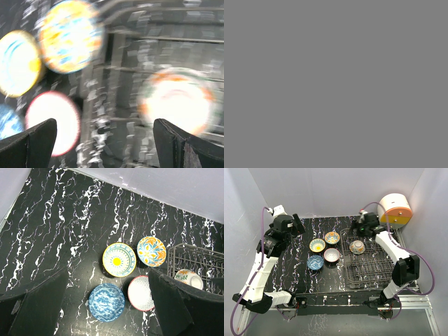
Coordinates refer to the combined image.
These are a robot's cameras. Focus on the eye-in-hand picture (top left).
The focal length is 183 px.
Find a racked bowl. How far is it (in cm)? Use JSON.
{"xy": [177, 99], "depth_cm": 24.9}
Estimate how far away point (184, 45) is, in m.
0.293
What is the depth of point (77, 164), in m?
0.388
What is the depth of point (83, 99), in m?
0.369
